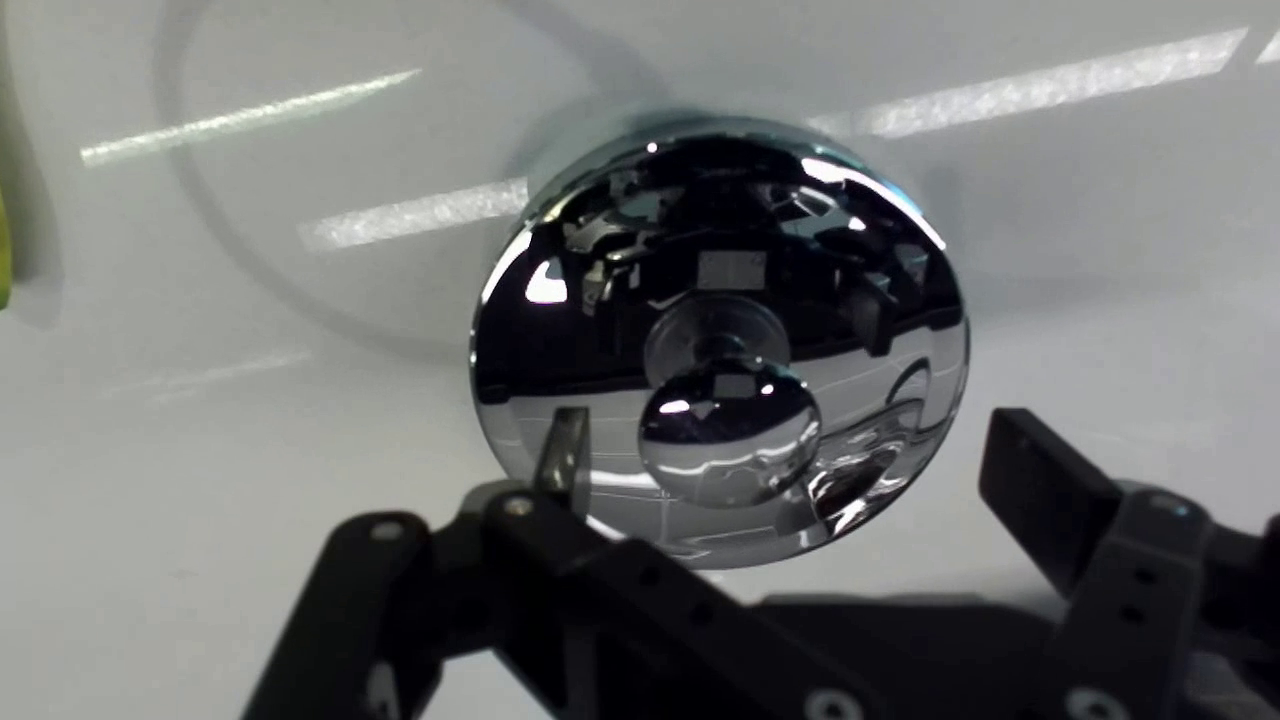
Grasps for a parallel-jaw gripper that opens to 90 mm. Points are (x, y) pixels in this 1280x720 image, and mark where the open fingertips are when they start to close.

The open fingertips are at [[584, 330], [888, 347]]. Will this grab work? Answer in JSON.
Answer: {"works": false, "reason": "slips"}

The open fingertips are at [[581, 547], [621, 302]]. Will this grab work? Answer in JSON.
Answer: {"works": false, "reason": "slips"}

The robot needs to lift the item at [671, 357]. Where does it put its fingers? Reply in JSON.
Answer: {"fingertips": [[594, 431], [855, 386]]}

